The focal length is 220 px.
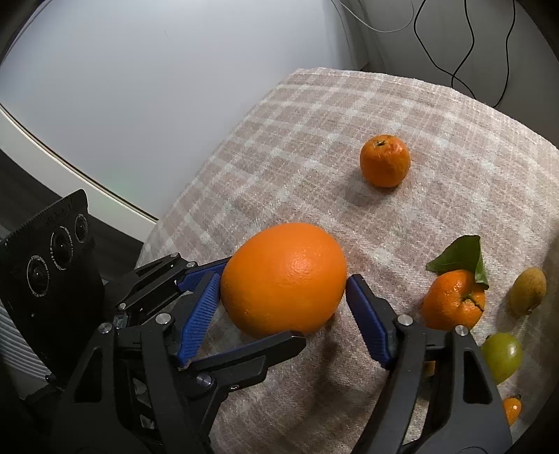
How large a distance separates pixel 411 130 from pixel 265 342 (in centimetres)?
19.8

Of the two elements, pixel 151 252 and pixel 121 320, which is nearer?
pixel 121 320

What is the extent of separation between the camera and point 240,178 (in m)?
0.23

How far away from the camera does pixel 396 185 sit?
0.463ft

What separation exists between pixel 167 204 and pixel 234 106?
183 millimetres

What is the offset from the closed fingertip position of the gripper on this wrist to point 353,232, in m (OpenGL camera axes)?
(0.051, 0.028, -0.018)

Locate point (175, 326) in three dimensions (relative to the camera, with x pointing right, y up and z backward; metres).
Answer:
(-0.041, -0.041, -0.069)

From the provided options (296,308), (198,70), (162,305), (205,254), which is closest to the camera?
(296,308)

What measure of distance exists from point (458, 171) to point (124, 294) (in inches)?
10.58

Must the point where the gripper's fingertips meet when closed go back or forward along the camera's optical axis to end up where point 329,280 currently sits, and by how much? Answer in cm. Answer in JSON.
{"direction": "back", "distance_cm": 3.0}

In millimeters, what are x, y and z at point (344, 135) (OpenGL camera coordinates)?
(61, 81, -189)

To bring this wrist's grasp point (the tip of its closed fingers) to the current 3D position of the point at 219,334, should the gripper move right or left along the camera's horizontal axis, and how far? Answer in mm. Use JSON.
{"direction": "left", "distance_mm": 52}

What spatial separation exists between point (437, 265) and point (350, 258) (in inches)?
2.42

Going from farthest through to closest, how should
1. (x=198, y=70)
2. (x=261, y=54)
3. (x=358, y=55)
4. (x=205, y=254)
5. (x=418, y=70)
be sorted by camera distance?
(x=358, y=55) > (x=418, y=70) > (x=261, y=54) > (x=198, y=70) > (x=205, y=254)

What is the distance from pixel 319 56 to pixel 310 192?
1.165 ft

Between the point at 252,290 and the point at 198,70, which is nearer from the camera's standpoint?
the point at 252,290

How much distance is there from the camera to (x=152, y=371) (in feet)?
0.15

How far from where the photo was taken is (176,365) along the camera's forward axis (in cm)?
5.8

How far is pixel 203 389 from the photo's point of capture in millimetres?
62

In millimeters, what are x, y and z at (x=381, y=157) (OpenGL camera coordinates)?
(68, 43, -130)

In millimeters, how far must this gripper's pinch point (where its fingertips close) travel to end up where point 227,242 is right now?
85

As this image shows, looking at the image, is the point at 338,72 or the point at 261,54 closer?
the point at 338,72

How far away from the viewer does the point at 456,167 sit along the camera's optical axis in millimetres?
124

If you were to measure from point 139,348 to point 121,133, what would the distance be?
26.5 centimetres

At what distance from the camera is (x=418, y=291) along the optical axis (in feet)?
0.36

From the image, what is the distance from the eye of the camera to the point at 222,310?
16.6cm

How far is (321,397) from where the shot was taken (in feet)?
0.33
